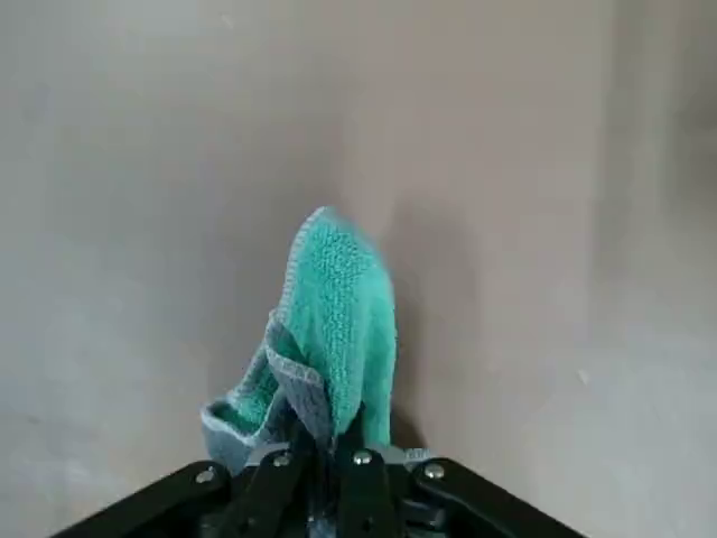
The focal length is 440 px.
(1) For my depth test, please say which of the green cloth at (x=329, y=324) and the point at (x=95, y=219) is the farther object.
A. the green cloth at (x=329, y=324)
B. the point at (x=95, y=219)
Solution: B.
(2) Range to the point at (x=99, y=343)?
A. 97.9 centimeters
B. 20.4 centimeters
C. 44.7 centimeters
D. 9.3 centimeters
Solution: B.
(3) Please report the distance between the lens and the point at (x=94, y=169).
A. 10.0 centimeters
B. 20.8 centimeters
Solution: B.
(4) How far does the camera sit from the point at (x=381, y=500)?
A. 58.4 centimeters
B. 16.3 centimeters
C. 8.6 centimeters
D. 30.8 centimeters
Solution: C.
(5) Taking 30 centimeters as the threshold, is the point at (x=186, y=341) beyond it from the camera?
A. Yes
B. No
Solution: B.
